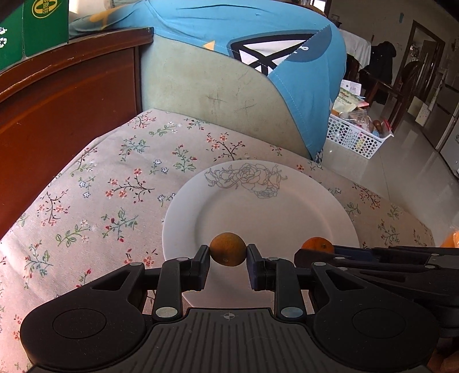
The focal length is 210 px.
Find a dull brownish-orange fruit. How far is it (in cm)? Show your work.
Pixel: (228, 249)
Endpoints: (227, 232), (227, 266)
Span in pixels = 266 - 232 = 34 px
Actual span ≈ 2.3 cm
Distance from the camera = focal length · actual span / span in pixels = 210 · 2.3 / 34 = 14.2 cm
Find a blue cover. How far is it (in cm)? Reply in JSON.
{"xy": [258, 66], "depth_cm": 24.2}
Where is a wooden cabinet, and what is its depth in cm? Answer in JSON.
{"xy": [57, 109], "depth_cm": 19.0}
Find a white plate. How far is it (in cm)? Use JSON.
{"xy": [258, 207], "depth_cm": 23.4}
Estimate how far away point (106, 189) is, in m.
0.227
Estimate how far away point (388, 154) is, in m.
1.239
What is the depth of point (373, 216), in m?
0.253
